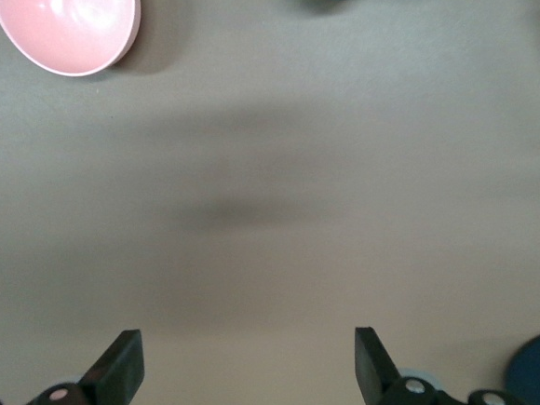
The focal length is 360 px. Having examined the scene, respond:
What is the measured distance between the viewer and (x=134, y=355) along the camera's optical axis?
0.462 feet

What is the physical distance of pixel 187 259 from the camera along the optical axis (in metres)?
0.458

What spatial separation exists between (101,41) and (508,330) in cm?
58.2

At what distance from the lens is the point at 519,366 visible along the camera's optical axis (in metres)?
0.443

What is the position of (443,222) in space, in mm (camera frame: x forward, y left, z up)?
(409, -199, -22)

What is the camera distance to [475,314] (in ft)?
1.454

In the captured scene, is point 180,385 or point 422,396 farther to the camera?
point 180,385

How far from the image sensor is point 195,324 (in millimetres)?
489

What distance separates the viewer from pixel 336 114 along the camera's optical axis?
1.255ft

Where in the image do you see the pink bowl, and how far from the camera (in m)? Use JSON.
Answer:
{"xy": [62, 19], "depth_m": 0.365}

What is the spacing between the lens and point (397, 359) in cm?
47.7

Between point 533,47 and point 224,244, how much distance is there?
38.6 centimetres

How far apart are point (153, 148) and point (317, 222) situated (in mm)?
209

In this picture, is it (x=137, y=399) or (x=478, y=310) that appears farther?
(x=137, y=399)

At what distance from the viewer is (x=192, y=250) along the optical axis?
453 millimetres

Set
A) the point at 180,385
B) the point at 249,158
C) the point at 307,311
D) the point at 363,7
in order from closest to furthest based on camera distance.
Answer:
the point at 363,7, the point at 249,158, the point at 307,311, the point at 180,385

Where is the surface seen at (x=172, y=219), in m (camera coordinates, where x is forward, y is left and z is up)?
(0.442, 0.119, -0.020)

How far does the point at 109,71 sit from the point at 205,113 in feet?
0.375
